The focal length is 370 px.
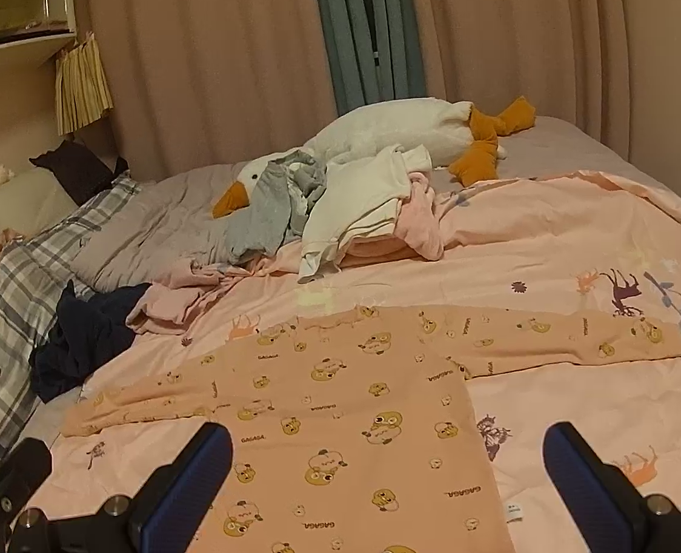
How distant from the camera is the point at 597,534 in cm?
5.8

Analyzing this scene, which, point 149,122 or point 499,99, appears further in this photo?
point 149,122

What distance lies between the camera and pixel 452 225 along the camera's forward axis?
69.2 centimetres

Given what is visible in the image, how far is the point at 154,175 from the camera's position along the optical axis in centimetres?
151.8

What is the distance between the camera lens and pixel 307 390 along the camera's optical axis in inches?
18.61

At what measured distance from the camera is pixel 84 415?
0.512 metres

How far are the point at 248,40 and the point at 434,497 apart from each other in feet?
5.112

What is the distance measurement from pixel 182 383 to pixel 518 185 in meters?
0.756

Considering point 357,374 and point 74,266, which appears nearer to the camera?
point 357,374

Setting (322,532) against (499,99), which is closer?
(322,532)

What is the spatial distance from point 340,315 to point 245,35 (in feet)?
4.152

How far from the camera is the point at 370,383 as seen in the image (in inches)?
18.11

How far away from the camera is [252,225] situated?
0.790 metres

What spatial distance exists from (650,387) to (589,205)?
1.470 ft

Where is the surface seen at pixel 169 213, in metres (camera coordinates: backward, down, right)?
(-1.117, -0.215, -0.562)

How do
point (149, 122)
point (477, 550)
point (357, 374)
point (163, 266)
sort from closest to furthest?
point (477, 550) < point (357, 374) < point (163, 266) < point (149, 122)

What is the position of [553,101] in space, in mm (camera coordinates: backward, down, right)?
(-1202, -740, 818)

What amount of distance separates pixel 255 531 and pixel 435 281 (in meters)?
0.466

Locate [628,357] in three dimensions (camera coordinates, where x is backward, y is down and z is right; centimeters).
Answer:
(-36.7, 9.7, 37.1)

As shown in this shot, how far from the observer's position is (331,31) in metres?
1.190

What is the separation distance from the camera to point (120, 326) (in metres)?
0.676

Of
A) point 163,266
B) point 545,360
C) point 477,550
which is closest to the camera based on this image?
point 477,550

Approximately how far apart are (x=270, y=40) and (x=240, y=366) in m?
1.264
